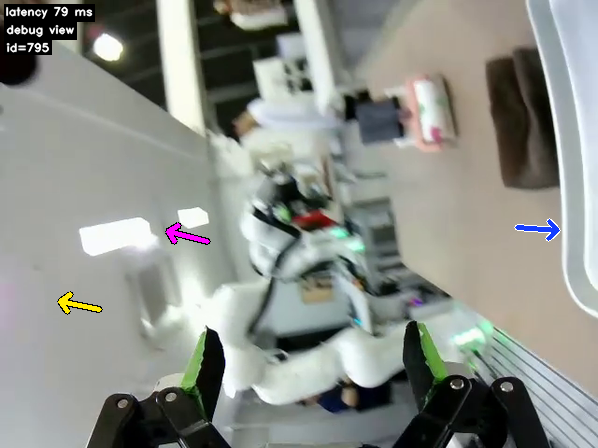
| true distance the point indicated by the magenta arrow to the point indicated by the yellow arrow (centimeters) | 202 |
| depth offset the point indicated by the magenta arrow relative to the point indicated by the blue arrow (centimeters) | 332 |
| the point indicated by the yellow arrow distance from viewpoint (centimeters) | 167 |
